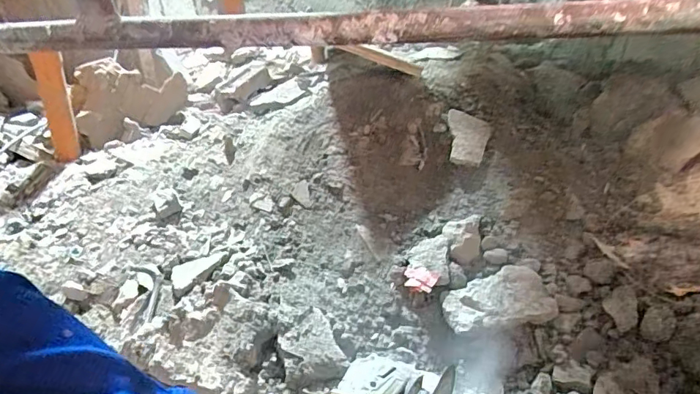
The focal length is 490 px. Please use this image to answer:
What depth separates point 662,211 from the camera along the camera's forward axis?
797 millimetres

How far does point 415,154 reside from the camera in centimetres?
88.5

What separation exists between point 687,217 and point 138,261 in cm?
91.5

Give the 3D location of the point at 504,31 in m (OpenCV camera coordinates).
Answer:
(0.113, -0.121, 0.356)

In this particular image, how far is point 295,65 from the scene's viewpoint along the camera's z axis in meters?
2.10

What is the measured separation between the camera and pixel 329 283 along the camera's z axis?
77.8cm

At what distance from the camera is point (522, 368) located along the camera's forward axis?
25.42 inches

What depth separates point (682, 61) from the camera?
1.03m

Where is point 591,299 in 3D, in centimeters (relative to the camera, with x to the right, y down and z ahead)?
(33.4, 14.2, 67.8)

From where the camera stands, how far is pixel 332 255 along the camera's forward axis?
817 millimetres

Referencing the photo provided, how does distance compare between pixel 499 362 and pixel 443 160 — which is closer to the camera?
pixel 499 362

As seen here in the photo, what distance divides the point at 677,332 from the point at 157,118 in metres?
1.30

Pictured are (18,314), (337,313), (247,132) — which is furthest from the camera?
(247,132)

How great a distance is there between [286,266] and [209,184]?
0.32m

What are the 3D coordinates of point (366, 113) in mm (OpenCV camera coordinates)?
(32, -162, 955)

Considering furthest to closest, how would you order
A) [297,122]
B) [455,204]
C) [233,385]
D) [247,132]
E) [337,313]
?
1. [247,132]
2. [297,122]
3. [455,204]
4. [337,313]
5. [233,385]

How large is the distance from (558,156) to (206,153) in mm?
755

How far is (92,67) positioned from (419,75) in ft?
2.79

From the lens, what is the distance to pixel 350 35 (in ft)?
1.24

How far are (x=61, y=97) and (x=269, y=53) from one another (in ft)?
4.07

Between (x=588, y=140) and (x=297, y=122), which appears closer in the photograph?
(x=588, y=140)

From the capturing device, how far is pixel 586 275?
703mm

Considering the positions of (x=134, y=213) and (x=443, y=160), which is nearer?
(x=443, y=160)
